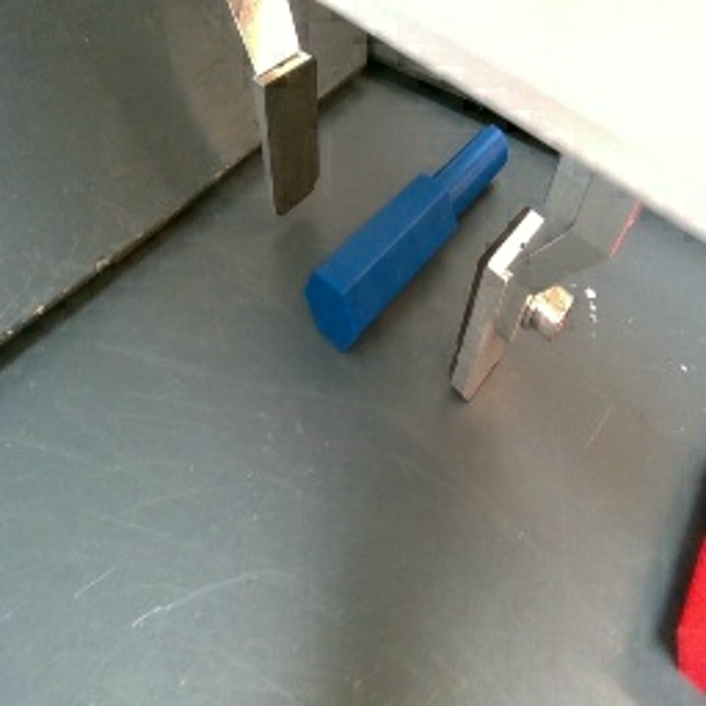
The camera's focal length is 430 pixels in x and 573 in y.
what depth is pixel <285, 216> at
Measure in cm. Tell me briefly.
Measured from the camera, pixel <285, 216> is 17.6 centimetres away.
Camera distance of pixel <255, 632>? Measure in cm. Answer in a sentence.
In this image, the depth of pixel <255, 632> is roughly 9.9 centimetres.
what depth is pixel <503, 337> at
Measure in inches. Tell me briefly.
The camera sees pixel <503, 337> at a depth of 4.6 inches.
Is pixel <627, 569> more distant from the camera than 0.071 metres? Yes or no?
Yes.
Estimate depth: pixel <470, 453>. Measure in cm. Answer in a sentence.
From the viewpoint of this photo, pixel <470, 453> is 12.1 centimetres away.
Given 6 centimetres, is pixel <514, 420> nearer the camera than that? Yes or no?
No.
